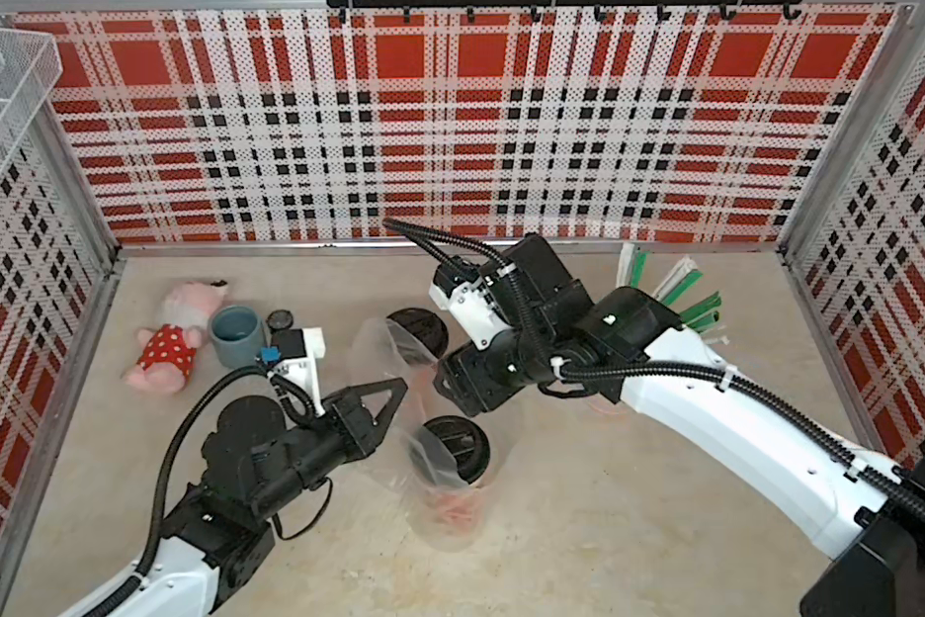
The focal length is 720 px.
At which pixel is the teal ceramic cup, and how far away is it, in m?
(233, 325), 1.057 m
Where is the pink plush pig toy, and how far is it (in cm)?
(165, 361), 100.9 cm
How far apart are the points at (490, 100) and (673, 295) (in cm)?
39.1
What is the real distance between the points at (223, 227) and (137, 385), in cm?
34.7
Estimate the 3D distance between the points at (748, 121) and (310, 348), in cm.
78.6
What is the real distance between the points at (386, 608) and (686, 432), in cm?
47.8
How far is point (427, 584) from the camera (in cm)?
87.3
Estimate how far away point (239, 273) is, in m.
1.214
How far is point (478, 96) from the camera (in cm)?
106.9
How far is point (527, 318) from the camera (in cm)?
61.9
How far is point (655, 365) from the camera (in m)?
0.534
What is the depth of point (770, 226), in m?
1.241
